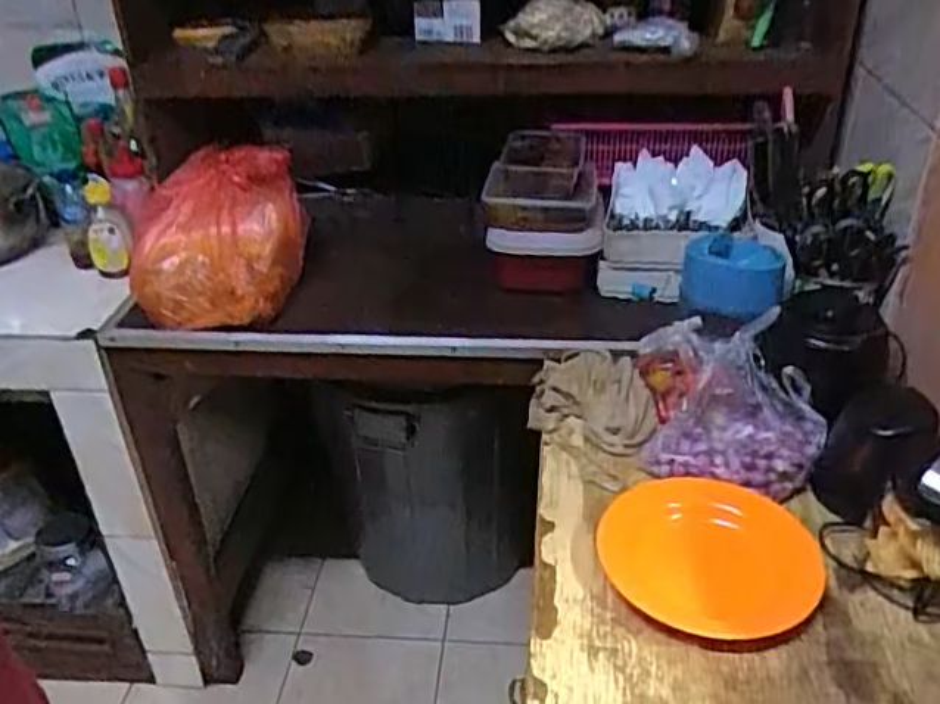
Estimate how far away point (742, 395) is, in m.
0.900
